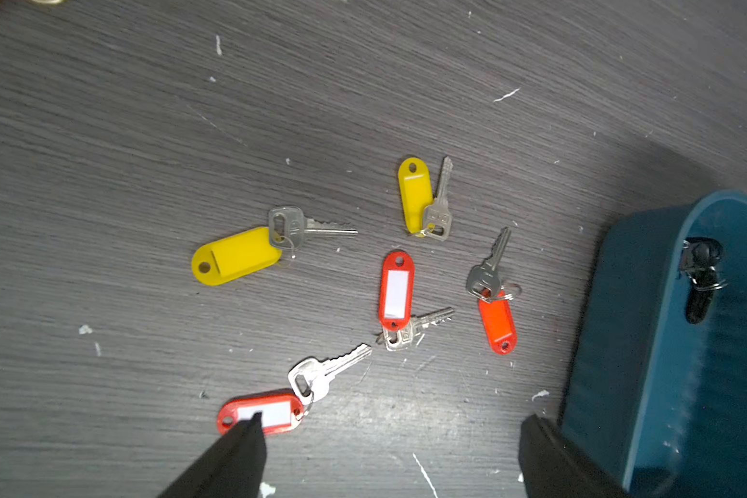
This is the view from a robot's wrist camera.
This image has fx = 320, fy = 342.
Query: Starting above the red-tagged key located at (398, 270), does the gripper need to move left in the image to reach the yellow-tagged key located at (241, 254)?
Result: Yes
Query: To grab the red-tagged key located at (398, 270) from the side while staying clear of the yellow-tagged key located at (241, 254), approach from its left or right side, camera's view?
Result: Right
